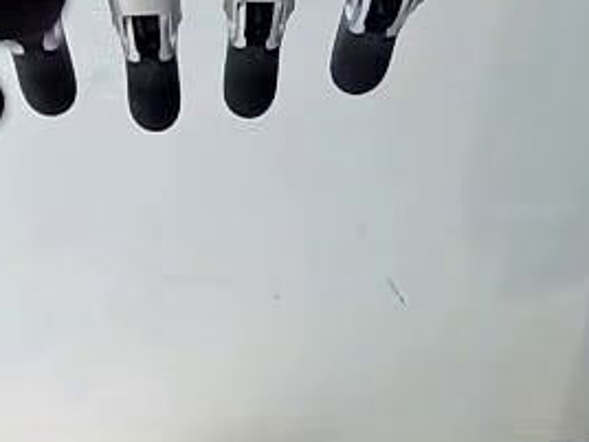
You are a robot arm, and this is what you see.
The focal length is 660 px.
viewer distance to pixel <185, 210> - 572 mm
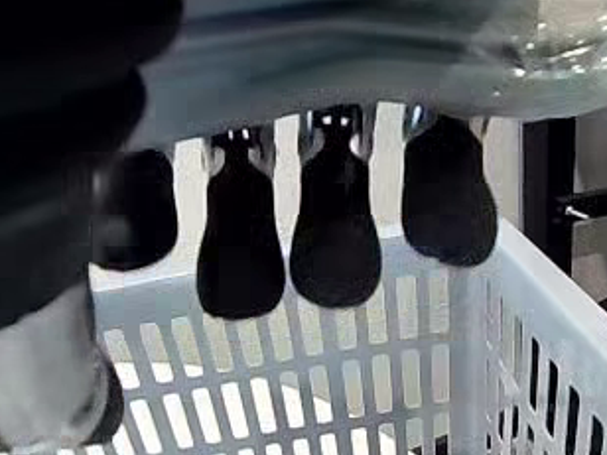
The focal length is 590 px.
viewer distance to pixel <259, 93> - 79 mm
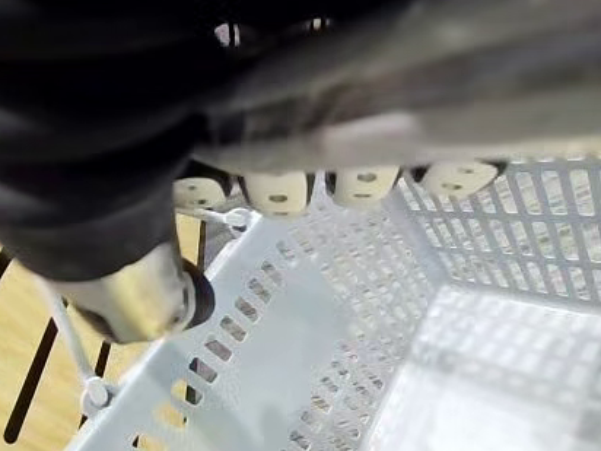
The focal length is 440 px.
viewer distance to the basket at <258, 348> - 243 mm
